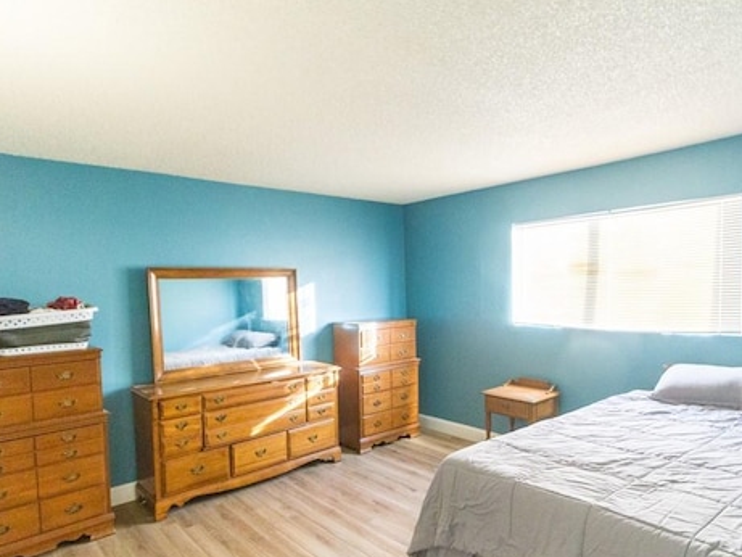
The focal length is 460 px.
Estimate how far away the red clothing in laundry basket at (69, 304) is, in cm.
277.7
